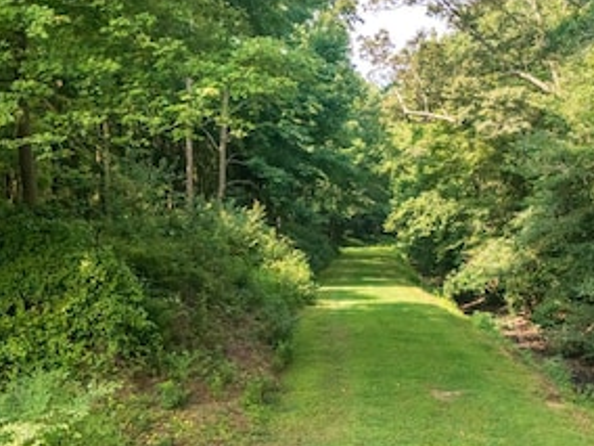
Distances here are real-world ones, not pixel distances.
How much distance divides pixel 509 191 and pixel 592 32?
971 centimetres

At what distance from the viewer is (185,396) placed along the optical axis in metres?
8.99

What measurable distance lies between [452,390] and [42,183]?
712cm

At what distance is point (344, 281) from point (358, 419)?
1606 cm

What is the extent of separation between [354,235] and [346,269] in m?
22.3

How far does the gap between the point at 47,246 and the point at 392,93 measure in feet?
59.5

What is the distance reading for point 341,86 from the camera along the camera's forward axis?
2852cm

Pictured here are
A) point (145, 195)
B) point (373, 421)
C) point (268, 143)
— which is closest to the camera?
point (373, 421)

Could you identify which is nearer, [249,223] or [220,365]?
[220,365]

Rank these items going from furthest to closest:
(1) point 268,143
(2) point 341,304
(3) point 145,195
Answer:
(1) point 268,143, (2) point 341,304, (3) point 145,195

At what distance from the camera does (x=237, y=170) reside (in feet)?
88.0

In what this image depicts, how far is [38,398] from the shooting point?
24.4ft

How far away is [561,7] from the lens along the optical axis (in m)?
20.9

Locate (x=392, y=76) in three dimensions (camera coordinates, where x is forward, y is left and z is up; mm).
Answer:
(25029, -3444, 5242)

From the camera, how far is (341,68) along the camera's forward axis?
1229 inches

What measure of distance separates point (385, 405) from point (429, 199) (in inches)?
643

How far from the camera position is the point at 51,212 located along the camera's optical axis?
10556mm

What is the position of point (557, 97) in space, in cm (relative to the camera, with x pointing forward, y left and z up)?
(1709, -662, 321)

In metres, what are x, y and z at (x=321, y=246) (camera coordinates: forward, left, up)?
(29.38, -1.09, -0.95)

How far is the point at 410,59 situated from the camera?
23.9 meters

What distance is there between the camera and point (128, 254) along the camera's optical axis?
1027cm

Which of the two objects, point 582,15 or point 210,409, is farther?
point 582,15

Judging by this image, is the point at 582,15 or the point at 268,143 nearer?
the point at 582,15
